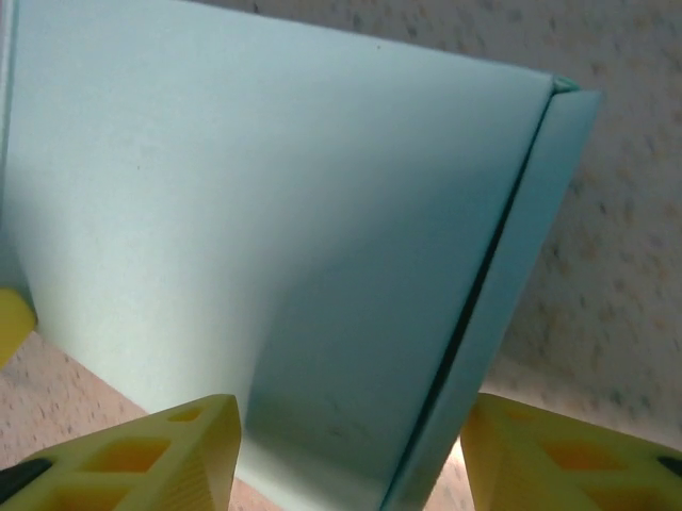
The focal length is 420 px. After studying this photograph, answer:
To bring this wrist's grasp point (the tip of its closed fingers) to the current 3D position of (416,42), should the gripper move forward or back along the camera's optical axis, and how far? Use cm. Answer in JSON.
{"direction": "forward", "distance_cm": 1.9}

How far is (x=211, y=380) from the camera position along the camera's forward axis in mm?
100

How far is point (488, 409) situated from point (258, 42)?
0.286ft

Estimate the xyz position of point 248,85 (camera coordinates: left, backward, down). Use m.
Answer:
(0.020, -0.087, -0.037)

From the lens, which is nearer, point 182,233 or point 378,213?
point 378,213

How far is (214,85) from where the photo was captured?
0.298ft

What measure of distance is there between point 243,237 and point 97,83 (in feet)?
0.194

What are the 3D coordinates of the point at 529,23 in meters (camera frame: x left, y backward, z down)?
(-0.045, -0.101, -0.057)

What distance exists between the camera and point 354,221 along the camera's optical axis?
0.262 ft

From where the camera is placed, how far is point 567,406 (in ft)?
0.347

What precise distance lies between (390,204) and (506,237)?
2.1cm

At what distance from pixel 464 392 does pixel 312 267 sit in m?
0.037

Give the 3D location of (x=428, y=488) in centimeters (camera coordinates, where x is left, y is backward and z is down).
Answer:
(-1.7, -8.0, 4.4)

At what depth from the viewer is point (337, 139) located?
3.15 inches

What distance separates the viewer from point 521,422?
75 mm

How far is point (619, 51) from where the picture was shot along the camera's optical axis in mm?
94

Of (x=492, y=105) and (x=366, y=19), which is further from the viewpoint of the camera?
(x=366, y=19)

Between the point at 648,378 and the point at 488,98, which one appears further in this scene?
the point at 648,378

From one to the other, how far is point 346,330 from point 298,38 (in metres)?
0.058

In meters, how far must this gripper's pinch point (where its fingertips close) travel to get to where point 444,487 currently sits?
0.052

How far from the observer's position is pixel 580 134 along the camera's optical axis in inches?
2.47

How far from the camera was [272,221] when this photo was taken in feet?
0.288

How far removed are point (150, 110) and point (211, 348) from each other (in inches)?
2.32

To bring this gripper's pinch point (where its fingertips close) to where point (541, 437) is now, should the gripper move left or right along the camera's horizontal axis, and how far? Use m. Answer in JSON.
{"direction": "right", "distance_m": 0.032}

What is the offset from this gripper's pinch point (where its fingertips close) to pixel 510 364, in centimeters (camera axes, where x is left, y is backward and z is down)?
(-4.3, -1.8, -0.7)
